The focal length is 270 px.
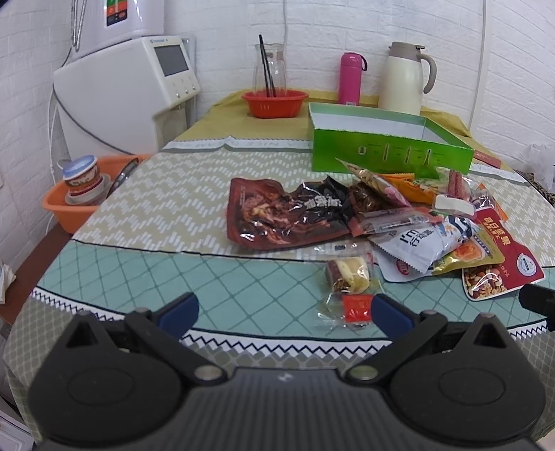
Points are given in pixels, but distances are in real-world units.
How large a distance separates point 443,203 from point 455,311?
14.7 centimetres

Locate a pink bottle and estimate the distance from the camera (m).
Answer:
[350,77], 0.657 m

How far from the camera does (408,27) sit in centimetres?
57.8

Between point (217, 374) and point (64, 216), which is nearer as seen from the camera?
point (217, 374)

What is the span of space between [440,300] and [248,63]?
822 mm

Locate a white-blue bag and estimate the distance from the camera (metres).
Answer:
(425,243), 0.212 metres

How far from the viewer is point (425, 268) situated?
0.197 metres

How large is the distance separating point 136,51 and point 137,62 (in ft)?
0.110

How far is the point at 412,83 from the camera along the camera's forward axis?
59.6cm

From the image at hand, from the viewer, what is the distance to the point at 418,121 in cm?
51.7

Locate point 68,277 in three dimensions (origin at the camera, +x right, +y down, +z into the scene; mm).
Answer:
(-233, 55, 222)

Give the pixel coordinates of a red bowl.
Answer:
(274, 102)

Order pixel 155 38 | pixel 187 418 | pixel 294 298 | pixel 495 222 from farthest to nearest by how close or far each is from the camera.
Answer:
pixel 155 38, pixel 495 222, pixel 294 298, pixel 187 418

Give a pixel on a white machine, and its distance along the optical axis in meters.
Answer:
(125,98), 0.581 meters

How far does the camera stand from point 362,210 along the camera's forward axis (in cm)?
29.8

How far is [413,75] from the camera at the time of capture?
0.582 m

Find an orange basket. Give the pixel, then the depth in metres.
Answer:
[76,210], 0.460 metres

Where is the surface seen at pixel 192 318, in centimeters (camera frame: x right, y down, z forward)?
(-4.3, 4.6, 12.2)

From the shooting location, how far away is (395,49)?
573mm

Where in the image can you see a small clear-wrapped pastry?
(348,274)

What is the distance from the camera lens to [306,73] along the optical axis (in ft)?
2.395

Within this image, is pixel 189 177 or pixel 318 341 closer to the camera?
pixel 318 341

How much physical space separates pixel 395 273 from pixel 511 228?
250 millimetres
